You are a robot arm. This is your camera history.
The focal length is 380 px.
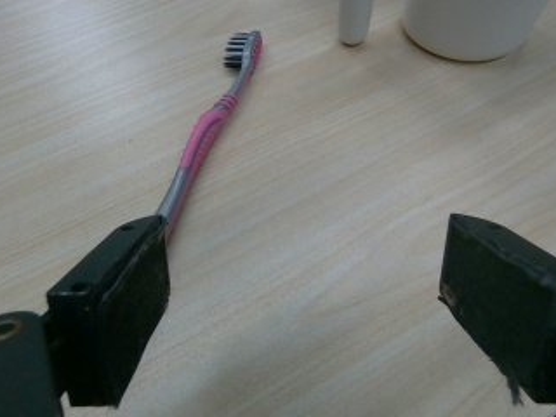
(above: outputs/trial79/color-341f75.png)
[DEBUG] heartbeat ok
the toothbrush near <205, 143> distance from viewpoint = 0.18 m
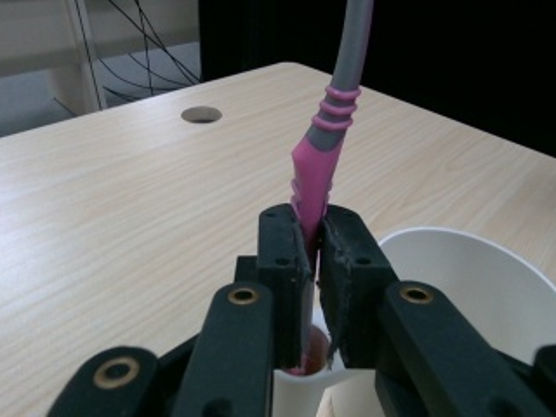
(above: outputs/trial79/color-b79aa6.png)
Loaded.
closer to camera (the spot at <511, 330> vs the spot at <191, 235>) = The spot at <511, 330>
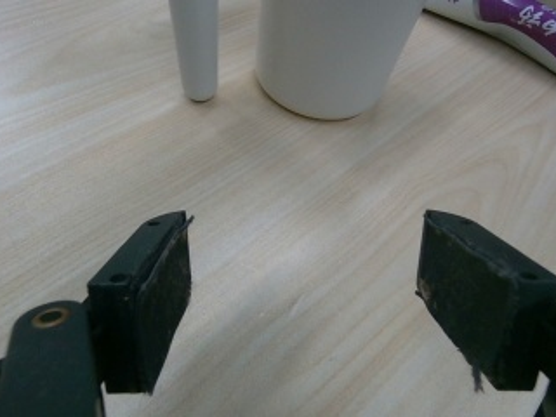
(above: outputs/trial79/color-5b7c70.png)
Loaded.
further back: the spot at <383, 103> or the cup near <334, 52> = The spot at <383, 103>
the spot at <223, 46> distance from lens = 0.22 m
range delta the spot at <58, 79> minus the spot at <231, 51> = -0.03 m
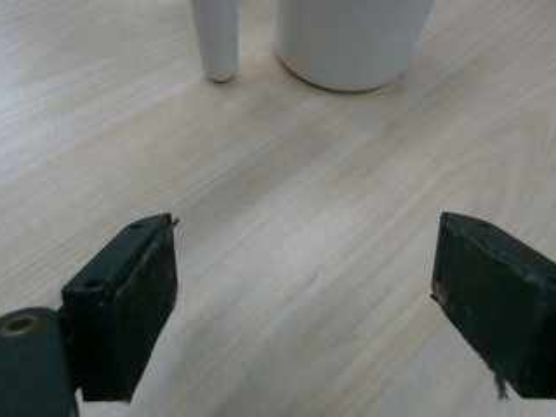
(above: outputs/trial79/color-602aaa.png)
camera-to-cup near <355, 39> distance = 0.16 m
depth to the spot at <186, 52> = 0.20 m
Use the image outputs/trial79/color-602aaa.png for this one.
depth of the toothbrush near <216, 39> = 0.16 m
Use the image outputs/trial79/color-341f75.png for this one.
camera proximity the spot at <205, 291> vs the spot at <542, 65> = The spot at <205, 291>
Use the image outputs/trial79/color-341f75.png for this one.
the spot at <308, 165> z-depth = 0.17 m
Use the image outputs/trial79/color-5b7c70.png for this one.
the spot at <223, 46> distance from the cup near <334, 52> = 0.08 m
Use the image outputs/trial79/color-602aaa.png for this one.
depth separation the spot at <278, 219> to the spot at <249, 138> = 0.02 m
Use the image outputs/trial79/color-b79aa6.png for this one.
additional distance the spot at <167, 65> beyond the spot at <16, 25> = 0.84 m
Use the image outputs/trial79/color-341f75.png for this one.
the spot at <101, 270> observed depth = 0.07 m
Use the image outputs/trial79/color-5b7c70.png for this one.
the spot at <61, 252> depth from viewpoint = 0.14 m
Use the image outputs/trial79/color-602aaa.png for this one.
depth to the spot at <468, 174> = 0.16 m
